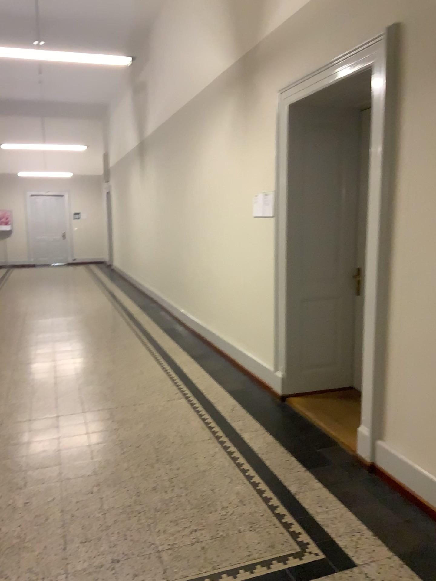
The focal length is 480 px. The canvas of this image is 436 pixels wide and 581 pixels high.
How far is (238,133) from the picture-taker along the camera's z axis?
4.73 m

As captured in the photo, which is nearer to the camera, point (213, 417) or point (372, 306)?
point (372, 306)

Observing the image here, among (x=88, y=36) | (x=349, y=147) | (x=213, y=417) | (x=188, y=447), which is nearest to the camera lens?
(x=188, y=447)

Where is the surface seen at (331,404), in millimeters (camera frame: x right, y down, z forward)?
(906, 949, 3834)

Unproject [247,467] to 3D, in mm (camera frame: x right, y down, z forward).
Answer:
(183, 1105, 2916)

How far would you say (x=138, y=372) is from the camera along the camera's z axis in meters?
4.66

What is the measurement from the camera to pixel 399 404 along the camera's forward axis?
272cm

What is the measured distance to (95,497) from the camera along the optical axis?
2.62 meters

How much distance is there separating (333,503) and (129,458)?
1.26 metres

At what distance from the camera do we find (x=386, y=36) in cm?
263

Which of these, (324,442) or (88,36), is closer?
(324,442)

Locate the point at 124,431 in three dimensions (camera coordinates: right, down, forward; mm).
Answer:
(-652, 1041, 3426)

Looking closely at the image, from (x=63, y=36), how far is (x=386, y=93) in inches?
109

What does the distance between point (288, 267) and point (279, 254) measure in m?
0.13

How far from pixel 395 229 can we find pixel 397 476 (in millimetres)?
1378

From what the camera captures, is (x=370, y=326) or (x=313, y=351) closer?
(x=370, y=326)

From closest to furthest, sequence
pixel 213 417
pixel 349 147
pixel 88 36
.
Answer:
pixel 213 417, pixel 349 147, pixel 88 36

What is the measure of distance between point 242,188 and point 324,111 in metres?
1.16

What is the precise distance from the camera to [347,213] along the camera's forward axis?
157 inches

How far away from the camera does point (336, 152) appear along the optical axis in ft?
12.7

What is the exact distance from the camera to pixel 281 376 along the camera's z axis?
3953 mm

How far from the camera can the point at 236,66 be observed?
15.4 ft

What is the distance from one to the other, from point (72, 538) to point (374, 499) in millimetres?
1559
